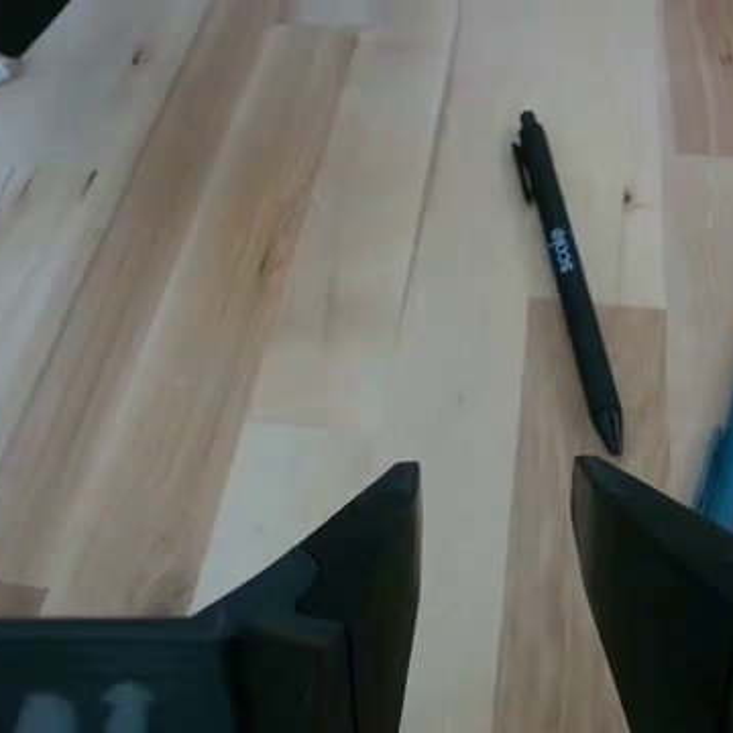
(1) Tallying items from right to left across the image, does the black pen @ (532,151) get tallied before the blue pen @ (731,455)?
Solution: no
(2) If the image is given a quarter turn clockwise, would the blue pen @ (731,455) end up above or below the black pen @ (532,151)?
Solution: below
(3) Suppose the image is mirrored top-to-bottom; is the blue pen @ (731,455) then positioned higher in it than the black pen @ (532,151)?
Solution: yes
